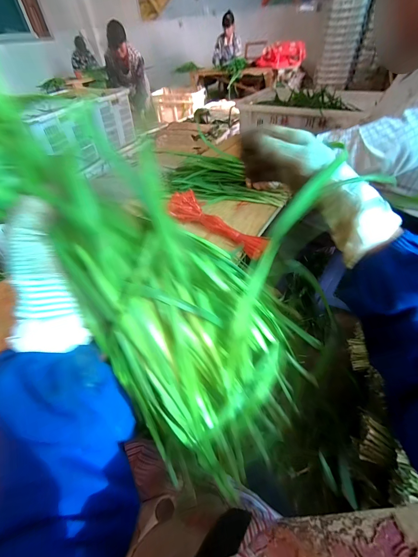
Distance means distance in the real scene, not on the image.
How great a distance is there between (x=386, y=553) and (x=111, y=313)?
261mm

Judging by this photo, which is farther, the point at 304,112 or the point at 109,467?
the point at 304,112

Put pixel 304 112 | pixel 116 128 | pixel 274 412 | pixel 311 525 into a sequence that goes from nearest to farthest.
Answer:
pixel 311 525, pixel 274 412, pixel 304 112, pixel 116 128

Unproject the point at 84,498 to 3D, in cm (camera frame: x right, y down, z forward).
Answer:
(-10.3, 18.1, 20.3)

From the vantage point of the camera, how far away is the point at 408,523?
0.567 ft

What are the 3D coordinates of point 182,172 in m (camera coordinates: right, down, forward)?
(-0.096, -0.390, 0.903)

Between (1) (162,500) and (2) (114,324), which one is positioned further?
(1) (162,500)

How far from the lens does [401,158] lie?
1.717ft

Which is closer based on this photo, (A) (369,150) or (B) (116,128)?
(A) (369,150)

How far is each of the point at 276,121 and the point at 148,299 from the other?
1.307 meters

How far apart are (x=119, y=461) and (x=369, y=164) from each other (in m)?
0.689

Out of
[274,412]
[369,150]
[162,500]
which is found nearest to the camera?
[274,412]

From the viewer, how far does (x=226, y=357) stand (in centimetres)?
24.0

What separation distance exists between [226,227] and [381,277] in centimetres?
42.9

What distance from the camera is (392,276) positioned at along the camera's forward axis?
239 mm

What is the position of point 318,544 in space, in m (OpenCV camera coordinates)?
(0.089, 0.217, 0.200)

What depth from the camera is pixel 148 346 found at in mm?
219

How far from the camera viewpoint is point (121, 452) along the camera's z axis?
24.3 centimetres

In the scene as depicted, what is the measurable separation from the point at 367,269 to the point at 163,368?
0.750ft

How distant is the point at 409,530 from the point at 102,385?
0.830 feet

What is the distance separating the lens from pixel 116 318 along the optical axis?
0.209 meters

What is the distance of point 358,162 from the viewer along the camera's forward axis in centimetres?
55.0

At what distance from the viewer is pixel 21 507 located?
179 mm
